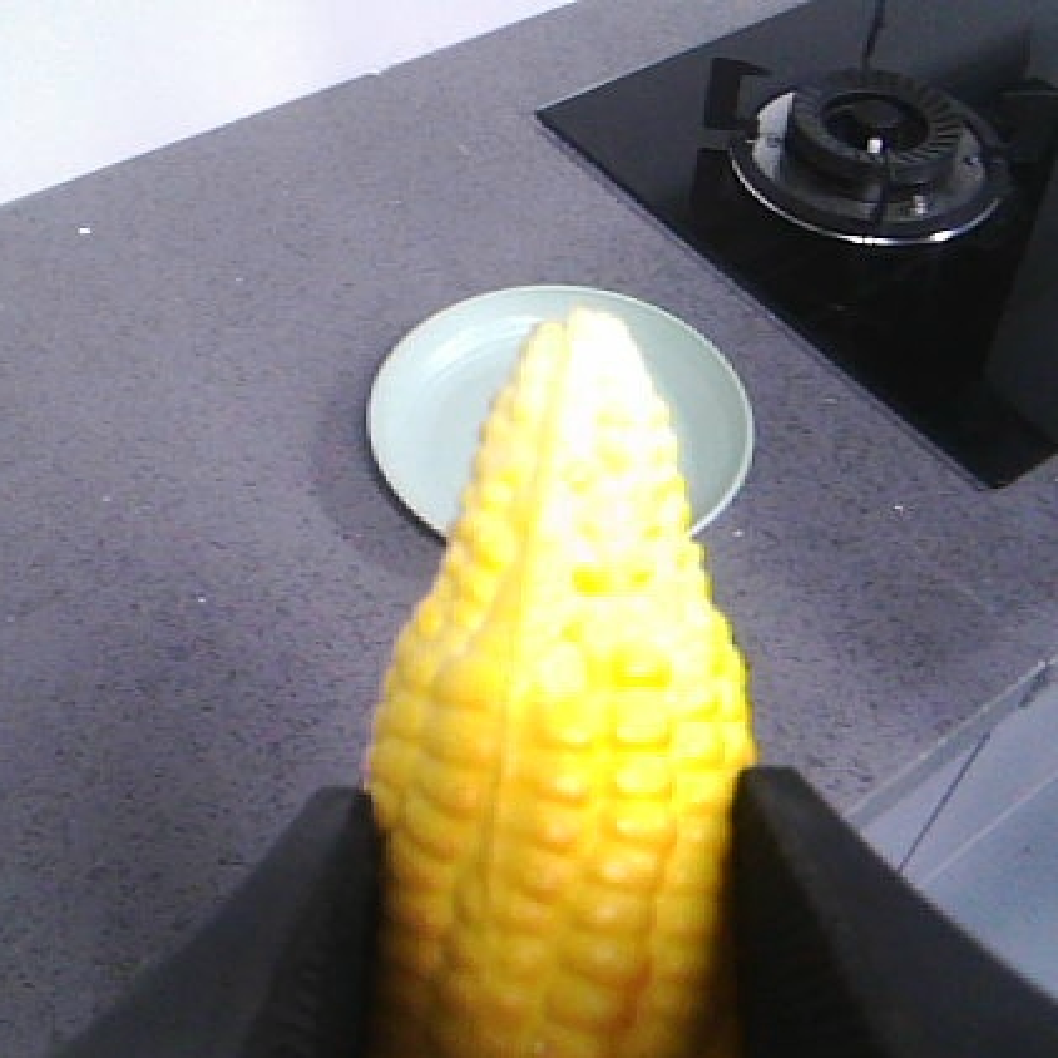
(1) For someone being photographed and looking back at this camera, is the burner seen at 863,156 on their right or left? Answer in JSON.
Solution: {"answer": "left"}
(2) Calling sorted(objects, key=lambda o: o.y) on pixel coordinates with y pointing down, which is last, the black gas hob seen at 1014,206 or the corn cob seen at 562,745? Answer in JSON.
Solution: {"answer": "the corn cob"}
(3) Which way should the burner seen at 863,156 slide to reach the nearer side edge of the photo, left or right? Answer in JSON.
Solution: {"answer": "right"}
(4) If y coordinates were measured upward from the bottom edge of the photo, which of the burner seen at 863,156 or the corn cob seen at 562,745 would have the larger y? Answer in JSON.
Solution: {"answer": "the burner"}
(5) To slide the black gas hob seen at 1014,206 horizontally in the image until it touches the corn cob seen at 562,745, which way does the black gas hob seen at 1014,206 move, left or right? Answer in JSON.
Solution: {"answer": "left"}
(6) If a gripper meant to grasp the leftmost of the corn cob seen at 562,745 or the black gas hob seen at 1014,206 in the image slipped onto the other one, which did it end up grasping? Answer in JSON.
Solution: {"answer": "the black gas hob"}
